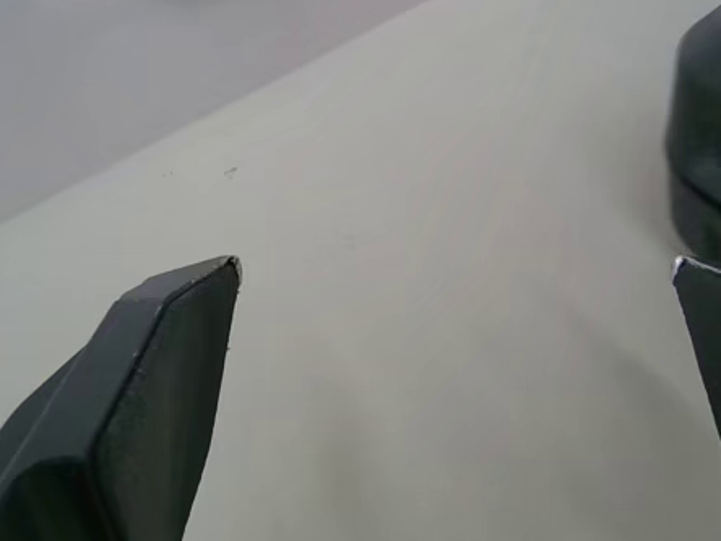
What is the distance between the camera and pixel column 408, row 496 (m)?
0.136
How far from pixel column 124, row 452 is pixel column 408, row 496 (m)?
0.083
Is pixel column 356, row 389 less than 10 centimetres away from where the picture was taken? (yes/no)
No.
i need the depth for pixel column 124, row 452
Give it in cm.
6.6
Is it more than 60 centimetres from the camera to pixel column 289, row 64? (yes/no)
No.
